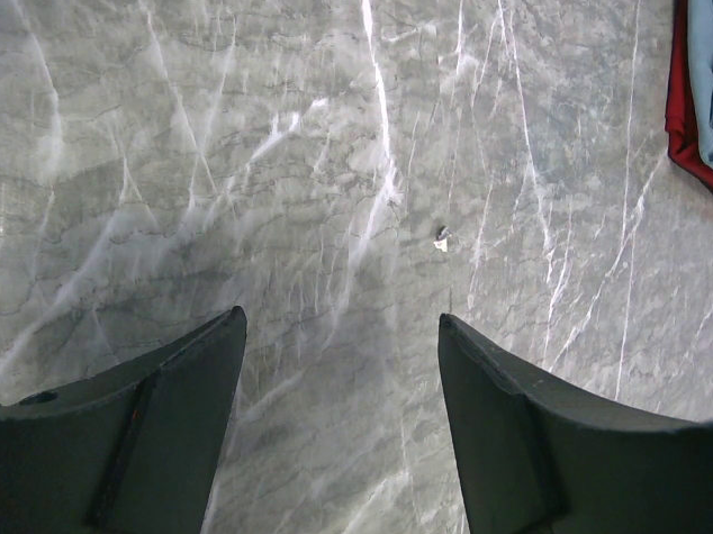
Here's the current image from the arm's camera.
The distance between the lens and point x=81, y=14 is 127 millimeters.
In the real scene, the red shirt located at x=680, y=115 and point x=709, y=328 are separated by 223 millimeters, point to point.
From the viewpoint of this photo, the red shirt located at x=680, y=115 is 377 millimeters away.
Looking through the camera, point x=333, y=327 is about 177 millimeters away.
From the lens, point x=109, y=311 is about 130 millimeters away.
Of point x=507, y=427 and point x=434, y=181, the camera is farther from point x=434, y=181.
